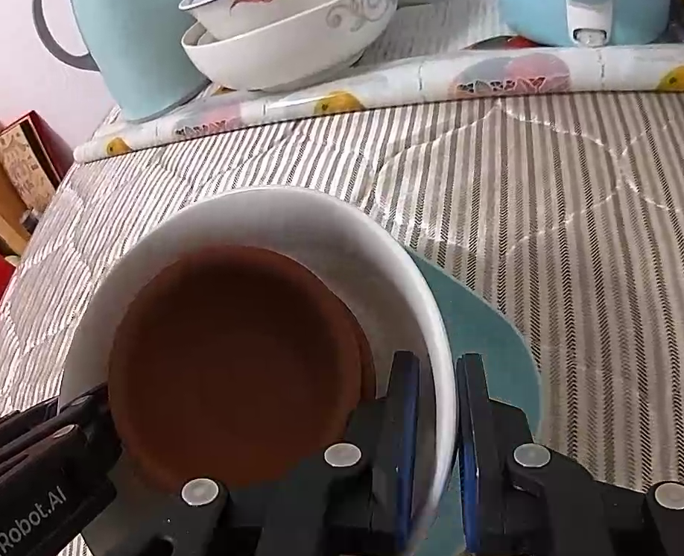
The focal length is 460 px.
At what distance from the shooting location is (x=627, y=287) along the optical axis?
18.6 centimetres

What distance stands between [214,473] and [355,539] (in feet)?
0.190

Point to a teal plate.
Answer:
[488,345]

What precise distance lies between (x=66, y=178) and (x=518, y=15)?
0.499 metres

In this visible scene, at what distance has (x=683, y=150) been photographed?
0.693 feet

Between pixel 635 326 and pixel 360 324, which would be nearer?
pixel 360 324

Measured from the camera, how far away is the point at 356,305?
130 millimetres

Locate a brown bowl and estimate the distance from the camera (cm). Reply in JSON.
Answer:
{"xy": [238, 375], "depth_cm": 13.1}

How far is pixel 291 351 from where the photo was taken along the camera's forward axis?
12.7cm

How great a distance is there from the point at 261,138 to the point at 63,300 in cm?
21.7

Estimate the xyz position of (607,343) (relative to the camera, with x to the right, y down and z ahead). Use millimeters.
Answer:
(115, 31, 177)

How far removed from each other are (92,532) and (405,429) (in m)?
0.097

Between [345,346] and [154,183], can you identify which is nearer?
[345,346]

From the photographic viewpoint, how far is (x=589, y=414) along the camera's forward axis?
16.5cm

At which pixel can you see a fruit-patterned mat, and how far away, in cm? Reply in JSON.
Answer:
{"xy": [503, 77], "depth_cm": 26.6}

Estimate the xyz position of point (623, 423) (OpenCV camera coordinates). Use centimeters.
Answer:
(11.3, 6.3, 15.7)

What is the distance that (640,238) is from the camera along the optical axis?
0.196 metres

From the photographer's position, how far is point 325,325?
12.1 cm

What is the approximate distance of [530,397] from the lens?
0.142m

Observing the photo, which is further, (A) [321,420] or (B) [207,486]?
(A) [321,420]
